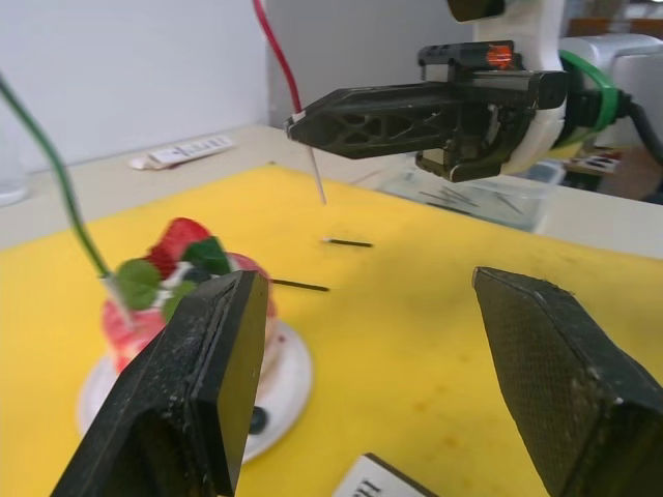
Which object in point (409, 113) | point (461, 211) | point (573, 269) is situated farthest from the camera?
point (461, 211)

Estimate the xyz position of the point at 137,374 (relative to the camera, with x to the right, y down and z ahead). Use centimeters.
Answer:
(-3.1, 1.9, 6.4)

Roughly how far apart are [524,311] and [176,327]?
64 mm

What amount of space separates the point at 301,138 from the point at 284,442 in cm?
13.9

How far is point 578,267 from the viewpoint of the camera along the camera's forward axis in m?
0.356

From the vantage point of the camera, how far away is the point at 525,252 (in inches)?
14.92

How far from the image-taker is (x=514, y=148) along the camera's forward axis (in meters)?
0.197

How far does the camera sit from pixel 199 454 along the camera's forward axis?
0.199ft

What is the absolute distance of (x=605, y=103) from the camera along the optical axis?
18.6 centimetres

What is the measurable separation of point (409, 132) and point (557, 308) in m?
0.124

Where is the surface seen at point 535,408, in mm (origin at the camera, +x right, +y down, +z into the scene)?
(37, 29, 74)

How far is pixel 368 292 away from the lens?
31.1cm

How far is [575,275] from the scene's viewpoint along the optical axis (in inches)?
13.49

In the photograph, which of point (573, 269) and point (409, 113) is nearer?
point (409, 113)

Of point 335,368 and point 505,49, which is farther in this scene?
point 335,368

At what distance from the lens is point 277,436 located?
18.9 cm

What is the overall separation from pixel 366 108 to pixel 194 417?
14.0 cm

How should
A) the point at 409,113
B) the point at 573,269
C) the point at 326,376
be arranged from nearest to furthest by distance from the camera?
the point at 409,113 < the point at 326,376 < the point at 573,269

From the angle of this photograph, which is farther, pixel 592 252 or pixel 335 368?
pixel 592 252

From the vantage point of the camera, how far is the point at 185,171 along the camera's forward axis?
0.611 metres

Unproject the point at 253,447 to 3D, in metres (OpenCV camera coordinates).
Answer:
(-0.036, 0.089, 0.183)

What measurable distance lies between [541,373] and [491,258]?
0.313 m

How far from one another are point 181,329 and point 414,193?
18.78 inches
